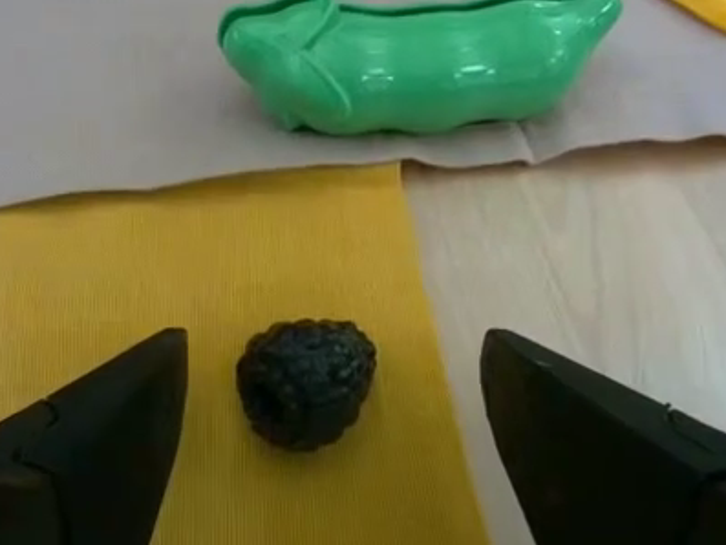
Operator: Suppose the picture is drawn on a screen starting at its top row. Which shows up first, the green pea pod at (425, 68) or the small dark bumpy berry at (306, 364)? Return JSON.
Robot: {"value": "the green pea pod"}
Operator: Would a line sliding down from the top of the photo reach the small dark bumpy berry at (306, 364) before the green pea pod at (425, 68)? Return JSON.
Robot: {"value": "no"}
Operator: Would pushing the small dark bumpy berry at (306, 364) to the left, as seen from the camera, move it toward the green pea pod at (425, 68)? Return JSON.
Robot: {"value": "no"}
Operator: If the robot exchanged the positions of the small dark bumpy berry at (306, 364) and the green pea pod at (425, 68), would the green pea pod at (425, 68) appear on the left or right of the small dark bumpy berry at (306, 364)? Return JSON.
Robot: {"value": "left"}
